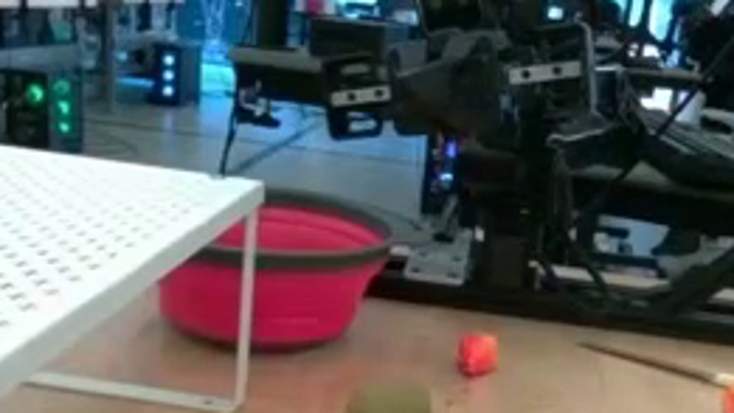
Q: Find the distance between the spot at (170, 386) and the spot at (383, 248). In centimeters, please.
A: 16.7 cm
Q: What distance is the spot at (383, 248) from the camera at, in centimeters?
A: 62.0 cm
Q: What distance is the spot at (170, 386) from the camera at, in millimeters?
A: 559 mm
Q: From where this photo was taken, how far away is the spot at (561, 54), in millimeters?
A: 591 mm
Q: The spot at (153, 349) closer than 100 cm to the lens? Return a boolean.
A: true
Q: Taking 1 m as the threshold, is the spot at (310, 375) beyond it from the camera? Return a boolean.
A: false
